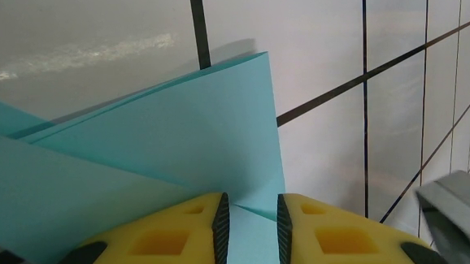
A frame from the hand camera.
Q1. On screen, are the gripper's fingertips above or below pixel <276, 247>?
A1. In the image, the gripper's fingertips are above pixel <276, 247>.

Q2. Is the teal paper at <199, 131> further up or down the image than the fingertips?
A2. In the image, the teal paper at <199, 131> appears further up.

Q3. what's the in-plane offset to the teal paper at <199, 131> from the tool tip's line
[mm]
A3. About 15 millimetres left and 24 millimetres up.

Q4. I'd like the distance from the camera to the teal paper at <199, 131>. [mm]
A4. Its depth is about 87 millimetres.

